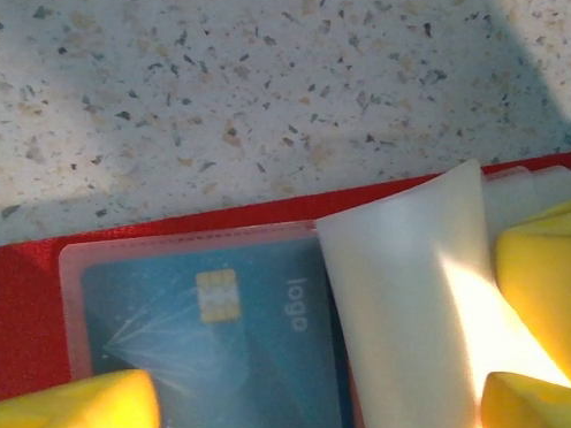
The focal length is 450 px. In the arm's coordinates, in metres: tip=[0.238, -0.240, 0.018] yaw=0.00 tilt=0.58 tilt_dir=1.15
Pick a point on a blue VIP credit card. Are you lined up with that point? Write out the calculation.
Blue VIP credit card: pixel (231, 328)
Going straight down, the gripper lands at: (307, 388)
Gap right in the image ≈ -0.017 m
Gap up in the image ≈ 0.013 m
Image right, in the arm's axes = (cos(yaw), sin(yaw)) = (cos(0.00), sin(0.00)) = (1.000, 0.000)
Image up, in the arm's axes = (-sin(yaw), cos(yaw)) = (0.000, 1.000)
Move = gap right * image right + gap up * image up = -0.017 * (1.000, 0.000) + 0.013 * (0.000, 1.000) = (-0.017, 0.013) m
New position = tip + move = (0.238, -0.240) + (-0.017, 0.013) = (0.221, -0.227) m
Length of the move = sqrt((-0.017)^2 + 0.013^2) = 0.021 m
Lined up (within 0.02 m)? 0.021 >= 0.02, so no
